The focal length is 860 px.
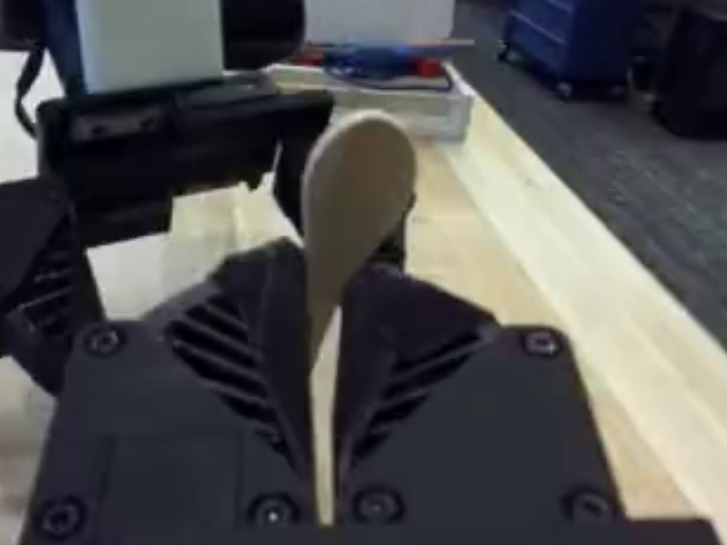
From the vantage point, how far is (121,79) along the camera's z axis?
34.3cm

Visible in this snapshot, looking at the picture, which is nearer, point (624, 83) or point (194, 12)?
point (194, 12)

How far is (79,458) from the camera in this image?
0.119 m

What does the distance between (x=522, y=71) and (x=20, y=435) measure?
4.063 metres

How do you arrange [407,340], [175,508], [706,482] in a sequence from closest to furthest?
[175,508]
[407,340]
[706,482]

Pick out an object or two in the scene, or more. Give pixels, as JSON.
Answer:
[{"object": "wooden spoon", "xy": [350, 253]}]

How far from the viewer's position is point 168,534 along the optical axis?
106mm

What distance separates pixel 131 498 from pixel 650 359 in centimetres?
42.2

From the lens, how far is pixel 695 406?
0.456m

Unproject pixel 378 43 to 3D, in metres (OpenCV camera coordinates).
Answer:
(0.013, -0.205, 0.761)

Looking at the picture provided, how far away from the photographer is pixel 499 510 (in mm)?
112

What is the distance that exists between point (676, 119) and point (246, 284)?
12.370 feet

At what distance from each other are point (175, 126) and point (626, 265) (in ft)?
1.149

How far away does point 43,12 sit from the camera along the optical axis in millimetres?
403

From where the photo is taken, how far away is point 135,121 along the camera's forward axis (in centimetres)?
34.0

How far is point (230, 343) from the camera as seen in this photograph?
0.495 feet

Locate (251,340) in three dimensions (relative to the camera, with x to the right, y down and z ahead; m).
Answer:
(-0.020, 0.012, 0.152)

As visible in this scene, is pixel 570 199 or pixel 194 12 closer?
pixel 194 12
